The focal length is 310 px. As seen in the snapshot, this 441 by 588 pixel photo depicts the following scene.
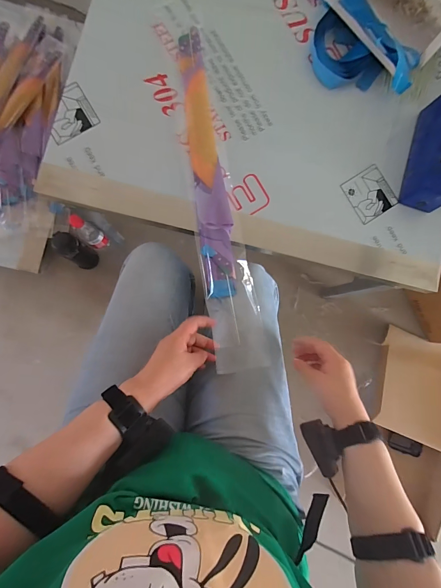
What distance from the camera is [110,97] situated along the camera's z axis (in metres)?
0.588

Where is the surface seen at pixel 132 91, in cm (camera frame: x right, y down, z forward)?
(-16.7, -38.5, 59.0)

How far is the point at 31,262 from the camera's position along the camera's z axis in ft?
2.871

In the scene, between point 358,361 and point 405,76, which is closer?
point 405,76

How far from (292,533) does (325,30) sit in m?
0.848

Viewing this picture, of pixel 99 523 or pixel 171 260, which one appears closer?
pixel 99 523

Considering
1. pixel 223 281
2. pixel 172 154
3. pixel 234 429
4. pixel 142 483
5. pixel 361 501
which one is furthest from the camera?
pixel 172 154

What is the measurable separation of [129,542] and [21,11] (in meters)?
1.279

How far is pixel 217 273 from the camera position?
1.724 feet

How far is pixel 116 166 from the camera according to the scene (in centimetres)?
57.5

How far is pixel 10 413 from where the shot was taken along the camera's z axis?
2.998 feet

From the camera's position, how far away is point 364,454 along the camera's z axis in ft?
1.303

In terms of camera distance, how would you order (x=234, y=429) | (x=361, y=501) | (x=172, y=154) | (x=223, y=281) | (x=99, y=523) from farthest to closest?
(x=172, y=154)
(x=223, y=281)
(x=234, y=429)
(x=361, y=501)
(x=99, y=523)

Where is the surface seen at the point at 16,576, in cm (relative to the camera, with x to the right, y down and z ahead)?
(-14.2, 19.6, 21.6)

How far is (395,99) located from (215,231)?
465 mm

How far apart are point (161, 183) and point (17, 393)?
0.798 meters

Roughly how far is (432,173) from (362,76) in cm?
25.1

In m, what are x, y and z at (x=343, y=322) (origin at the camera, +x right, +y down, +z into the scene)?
(0.423, 0.098, 1.068)

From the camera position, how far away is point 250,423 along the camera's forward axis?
45.2 centimetres

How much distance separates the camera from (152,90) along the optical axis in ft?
1.940

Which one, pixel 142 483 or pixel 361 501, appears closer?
pixel 142 483

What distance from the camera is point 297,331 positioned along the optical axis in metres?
1.014

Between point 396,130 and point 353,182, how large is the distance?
14.2 centimetres
